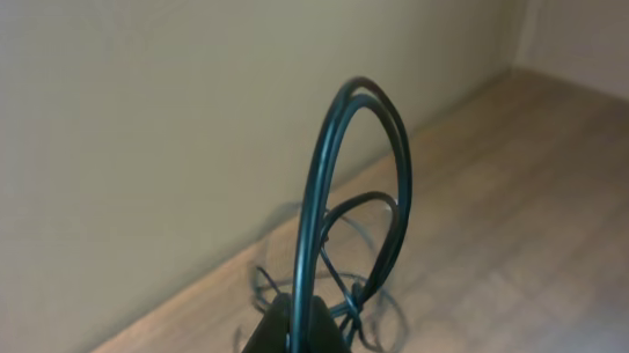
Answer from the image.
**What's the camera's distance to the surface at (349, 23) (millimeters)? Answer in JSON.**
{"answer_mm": 549}

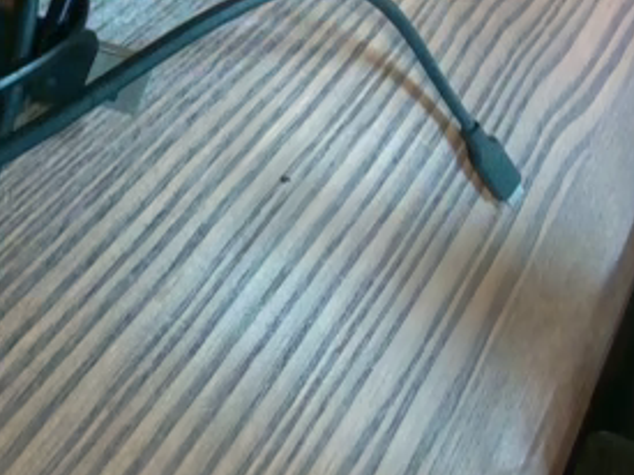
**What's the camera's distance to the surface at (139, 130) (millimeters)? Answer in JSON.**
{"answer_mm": 161}

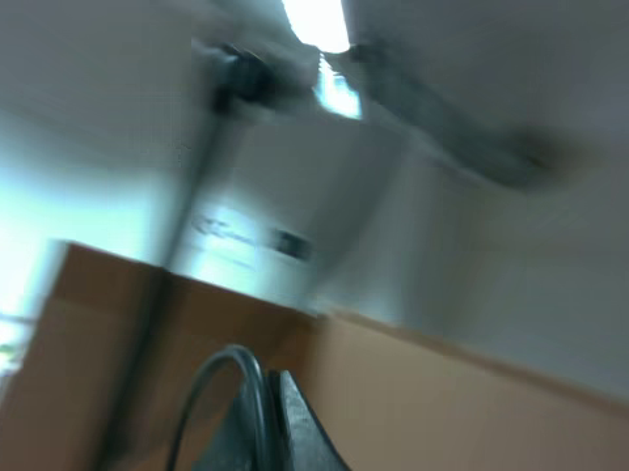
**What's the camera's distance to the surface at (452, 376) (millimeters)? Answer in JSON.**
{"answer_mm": 644}

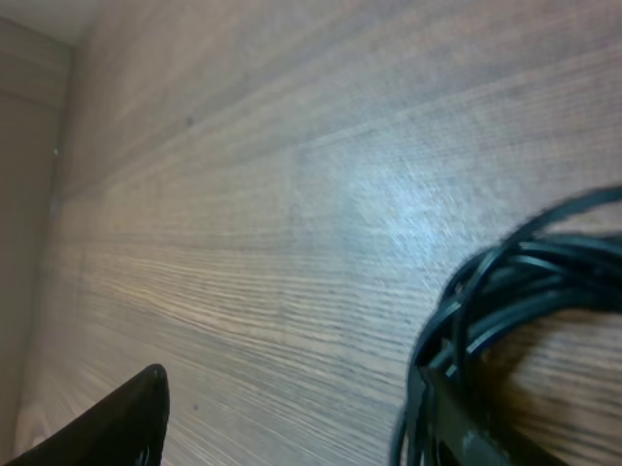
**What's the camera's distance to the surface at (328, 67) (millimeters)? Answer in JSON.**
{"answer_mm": 205}

